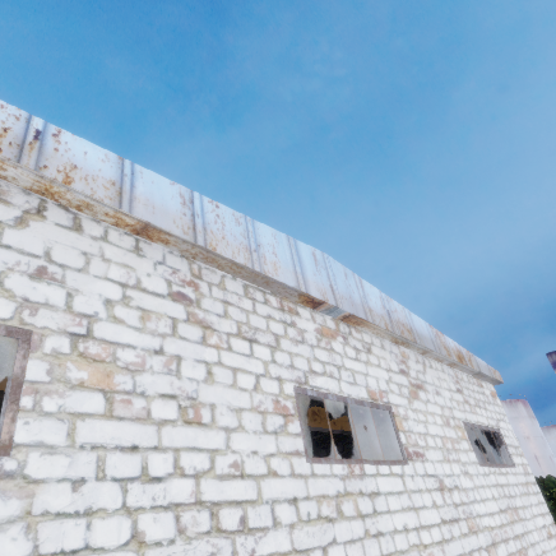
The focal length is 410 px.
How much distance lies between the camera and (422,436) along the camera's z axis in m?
8.18

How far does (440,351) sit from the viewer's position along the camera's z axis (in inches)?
416

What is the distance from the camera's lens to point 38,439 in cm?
312

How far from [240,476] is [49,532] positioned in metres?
2.01

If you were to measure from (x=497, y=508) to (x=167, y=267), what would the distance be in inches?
363

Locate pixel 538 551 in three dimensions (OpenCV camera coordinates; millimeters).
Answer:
(6147, 6489, 9825)

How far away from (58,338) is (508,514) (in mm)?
10569

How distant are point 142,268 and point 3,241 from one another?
147 centimetres

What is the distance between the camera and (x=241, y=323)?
18.6 feet

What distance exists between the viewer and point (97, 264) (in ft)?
14.2

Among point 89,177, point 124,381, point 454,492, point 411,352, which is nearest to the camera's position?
point 124,381

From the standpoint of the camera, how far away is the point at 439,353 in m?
10.5

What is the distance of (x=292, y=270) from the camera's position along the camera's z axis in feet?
22.5

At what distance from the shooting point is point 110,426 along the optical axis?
3.59 metres

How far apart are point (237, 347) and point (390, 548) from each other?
142 inches

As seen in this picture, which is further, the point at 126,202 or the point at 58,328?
the point at 126,202

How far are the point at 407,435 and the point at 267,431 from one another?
3860mm

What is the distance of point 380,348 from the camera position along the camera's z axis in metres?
8.69

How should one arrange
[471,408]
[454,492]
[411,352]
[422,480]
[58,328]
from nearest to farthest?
[58,328], [422,480], [454,492], [411,352], [471,408]

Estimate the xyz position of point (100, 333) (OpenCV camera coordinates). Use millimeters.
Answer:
(-1772, 559, 3963)

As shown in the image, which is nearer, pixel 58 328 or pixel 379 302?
pixel 58 328

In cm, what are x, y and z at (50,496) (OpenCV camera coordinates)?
(-174, 167, 299)

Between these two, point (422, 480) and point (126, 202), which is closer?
point (126, 202)
